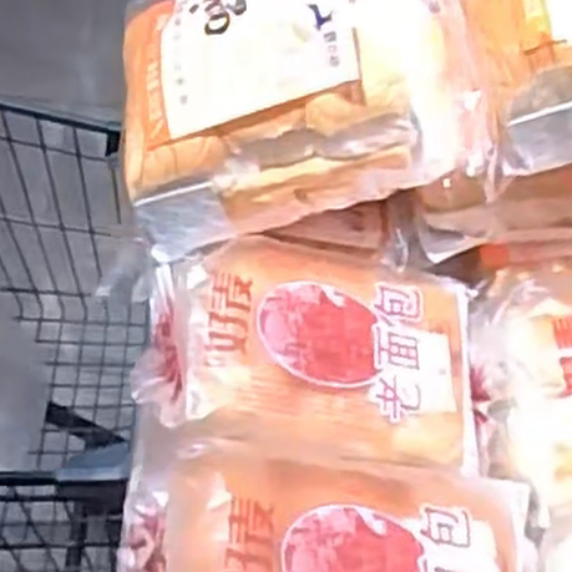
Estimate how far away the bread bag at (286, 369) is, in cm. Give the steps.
Opposite edges: (148, 316), (468, 369)
Actual size ≈ 18.9 cm
Size in pixels = sqrt((468 - 148)^2 + (369 - 316)^2) = 324 px
Focal length ≈ 990 px
Distance from the camera = focal length * actual size / size in pixels = 990 * 18.9 / 324 = 57.8 cm
